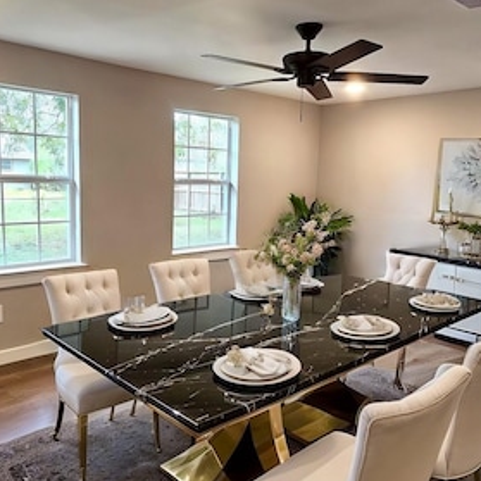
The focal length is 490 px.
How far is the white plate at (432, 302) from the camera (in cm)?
291.6
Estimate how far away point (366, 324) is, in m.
2.457
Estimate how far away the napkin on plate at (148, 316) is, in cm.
245.5
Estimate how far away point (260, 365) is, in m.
1.906
